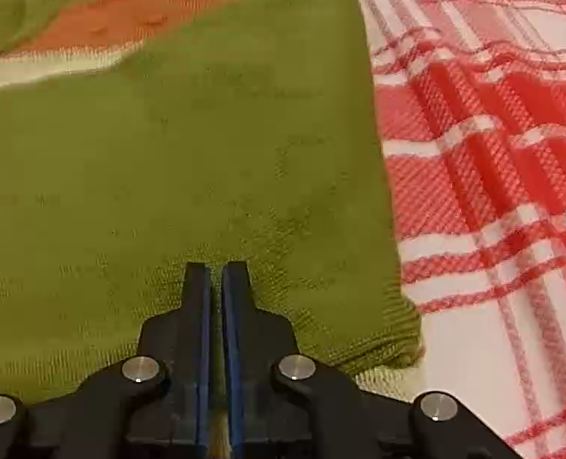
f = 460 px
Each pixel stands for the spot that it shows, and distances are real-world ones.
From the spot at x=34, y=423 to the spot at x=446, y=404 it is 2.8 inches.
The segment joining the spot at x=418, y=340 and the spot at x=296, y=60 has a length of 4.2 inches.
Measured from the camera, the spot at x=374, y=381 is 4.5 inches away.
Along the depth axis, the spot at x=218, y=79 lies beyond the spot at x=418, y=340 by 1.6 inches.
